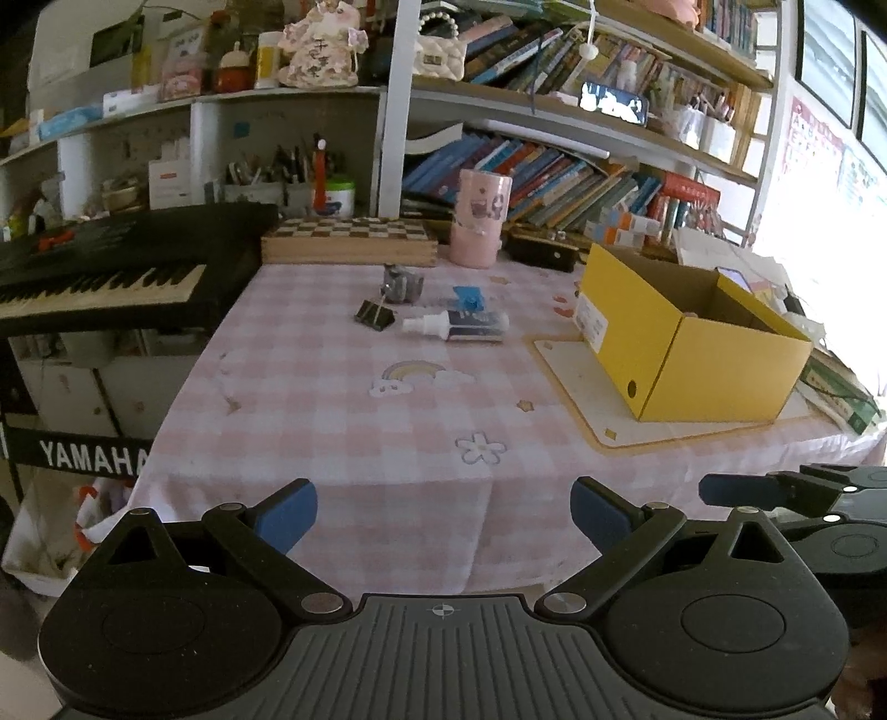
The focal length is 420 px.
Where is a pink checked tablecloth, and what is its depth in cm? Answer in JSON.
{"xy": [343, 420], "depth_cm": 33.0}
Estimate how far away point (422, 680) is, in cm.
4.4
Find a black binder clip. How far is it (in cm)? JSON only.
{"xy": [375, 317], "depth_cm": 46.5}
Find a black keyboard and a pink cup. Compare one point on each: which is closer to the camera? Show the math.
Black keyboard: at (105, 276), depth ~ 49.3 cm
Pink cup: at (480, 217), depth ~ 63.4 cm
Comparison: 49.3 < 63.4
Closer: black keyboard
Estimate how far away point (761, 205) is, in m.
0.79
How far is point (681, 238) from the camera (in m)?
0.78
